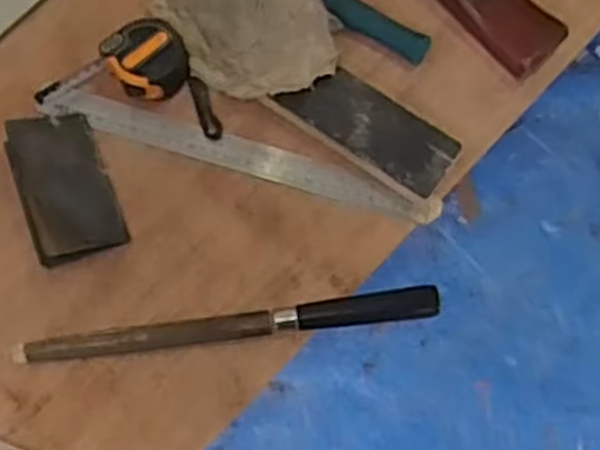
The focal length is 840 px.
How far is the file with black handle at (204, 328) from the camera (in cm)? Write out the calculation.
Opposite edges: (19, 352), (439, 299)
Physical span ≈ 32.7 cm
Span in the image = √((439 − 19)² + (352 − 299)²) = 423 px
Distance = focal length × physical span ÷ span in the image = 840 × 32.7 ÷ 423 = 64.9 cm
